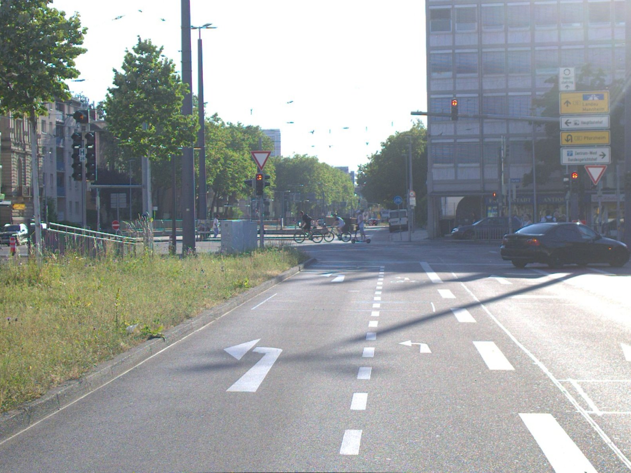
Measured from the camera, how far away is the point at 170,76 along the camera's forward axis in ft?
102

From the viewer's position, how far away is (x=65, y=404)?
10.3m

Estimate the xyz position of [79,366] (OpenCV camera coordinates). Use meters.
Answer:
(-2.12, 1.16, 12.10)

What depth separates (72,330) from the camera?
49.2 ft

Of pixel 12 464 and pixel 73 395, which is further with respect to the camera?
pixel 73 395

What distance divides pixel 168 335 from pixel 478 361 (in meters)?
3.58

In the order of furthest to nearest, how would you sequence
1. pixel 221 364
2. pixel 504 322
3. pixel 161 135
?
1. pixel 161 135
2. pixel 504 322
3. pixel 221 364

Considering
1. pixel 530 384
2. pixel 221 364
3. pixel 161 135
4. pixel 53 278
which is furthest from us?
pixel 161 135

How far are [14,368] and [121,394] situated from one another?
3.05 ft

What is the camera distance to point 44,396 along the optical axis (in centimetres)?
1024

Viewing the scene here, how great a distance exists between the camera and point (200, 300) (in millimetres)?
20968

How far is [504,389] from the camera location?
12.1m

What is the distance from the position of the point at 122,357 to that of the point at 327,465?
5492 millimetres

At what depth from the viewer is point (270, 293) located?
26.0 m

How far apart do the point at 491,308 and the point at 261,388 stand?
36.0ft

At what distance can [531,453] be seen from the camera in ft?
29.1

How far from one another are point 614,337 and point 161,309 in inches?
246

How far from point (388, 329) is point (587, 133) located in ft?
115

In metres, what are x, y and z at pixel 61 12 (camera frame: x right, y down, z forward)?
(-4.09, -3.58, 21.67)

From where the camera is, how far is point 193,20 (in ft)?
130

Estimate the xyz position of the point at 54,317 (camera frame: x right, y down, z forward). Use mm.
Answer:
(-3259, 1002, 16807)

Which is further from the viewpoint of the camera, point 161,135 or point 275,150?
point 275,150

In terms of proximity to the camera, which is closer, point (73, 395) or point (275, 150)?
point (73, 395)
